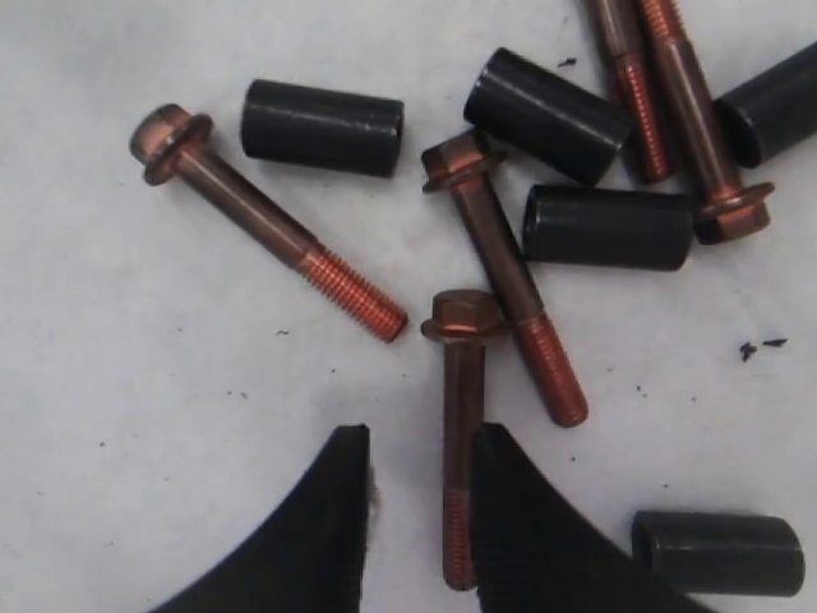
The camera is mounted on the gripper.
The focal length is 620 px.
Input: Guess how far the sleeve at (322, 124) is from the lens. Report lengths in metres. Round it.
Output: 0.14 metres
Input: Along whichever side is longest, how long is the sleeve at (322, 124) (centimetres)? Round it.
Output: 4 centimetres
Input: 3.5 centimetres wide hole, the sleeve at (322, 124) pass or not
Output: Yes
